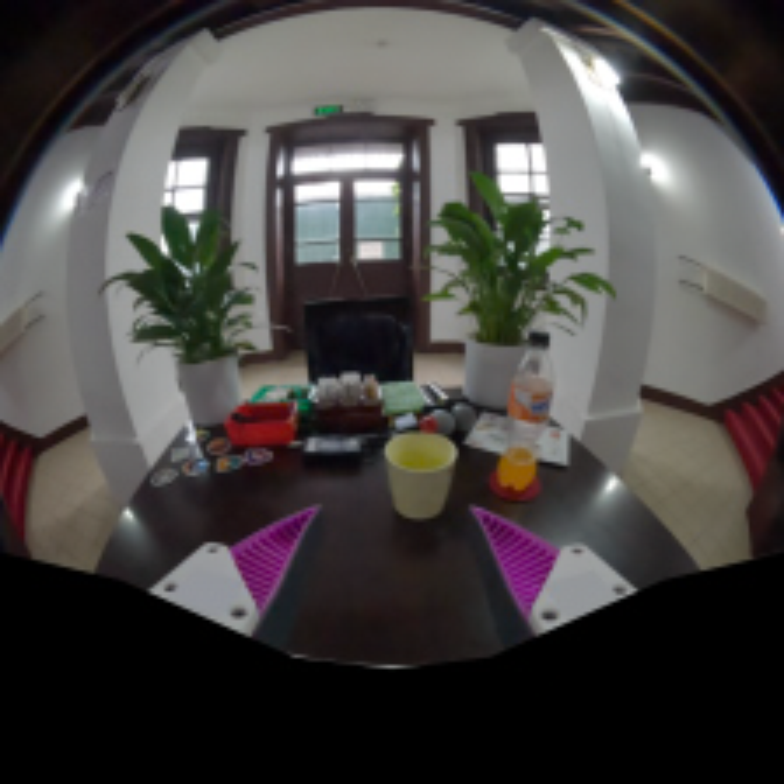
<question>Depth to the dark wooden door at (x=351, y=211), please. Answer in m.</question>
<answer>3.128</answer>
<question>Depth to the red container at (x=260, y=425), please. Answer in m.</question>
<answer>0.471</answer>
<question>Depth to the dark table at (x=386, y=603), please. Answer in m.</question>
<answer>0.225</answer>
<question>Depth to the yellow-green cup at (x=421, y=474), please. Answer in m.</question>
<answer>0.296</answer>
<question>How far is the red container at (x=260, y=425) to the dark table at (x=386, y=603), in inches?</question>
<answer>13.8</answer>
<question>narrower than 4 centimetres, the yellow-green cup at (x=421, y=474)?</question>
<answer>Nope</answer>
